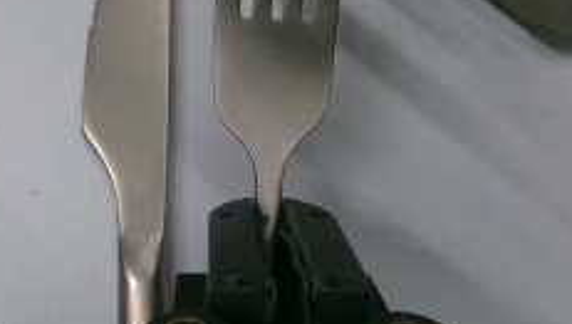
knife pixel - (130, 92)
